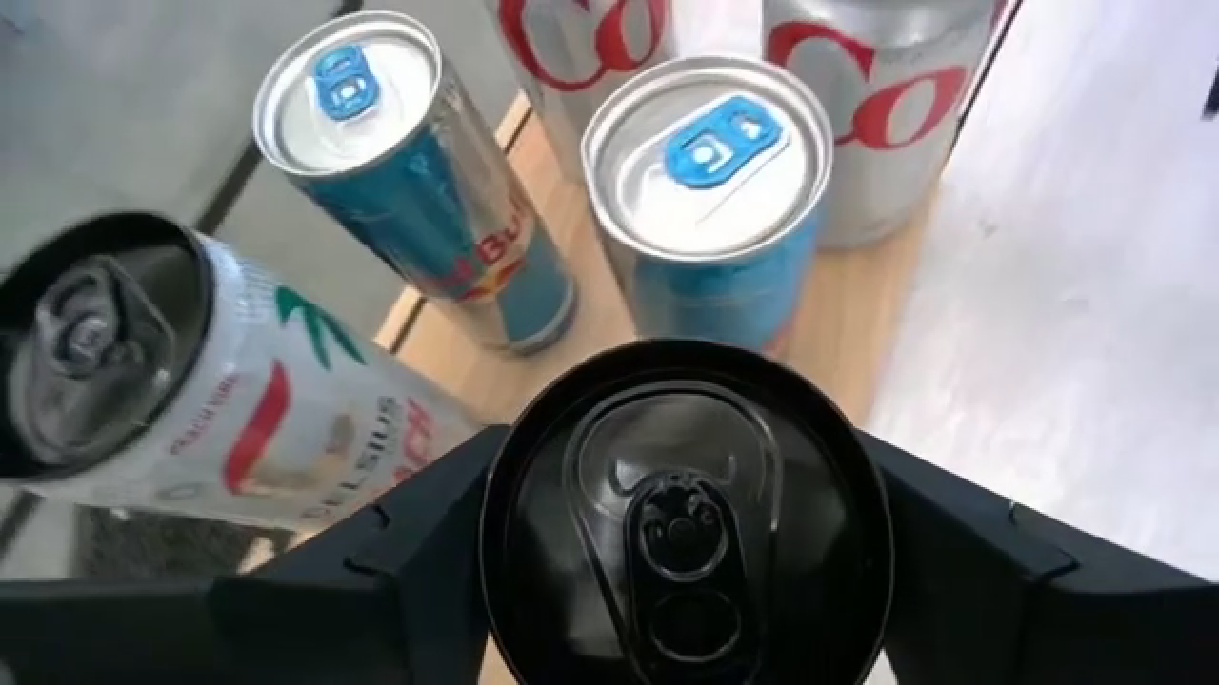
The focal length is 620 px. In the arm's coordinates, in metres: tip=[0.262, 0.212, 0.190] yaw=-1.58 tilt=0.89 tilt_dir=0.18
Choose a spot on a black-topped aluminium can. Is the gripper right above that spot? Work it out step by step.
Black-topped aluminium can: pixel (682, 508)
Going straight down, the gripper lands at: (672, 456)
Offset right in the image ≈ 0.004 m
Offset up in the image ≈ -0.016 m
Image right, in the arm's axes = (cos(yaw), sin(yaw)) = (cos(-1.58), sin(-1.58)) = (-0.009, -1.000)
Image up, in the arm's axes = (-sin(yaw), cos(yaw)) = (1.000, -0.009)
Move = offset right * image right + offset up * image up = 0.004 * (-0.009, -1.000) + (-0.016) * (1.000, -0.009) = (-0.016, -0.004) m
Target = tip + move = (0.262, 0.212) + (-0.016, -0.004) = (0.246, 0.208) m
Length of the move = sqrt((-0.016)^2 + (-0.004)^2) = 0.016 m
Lined up (within 0.02 m)? 0.016 < 0.02, so yes
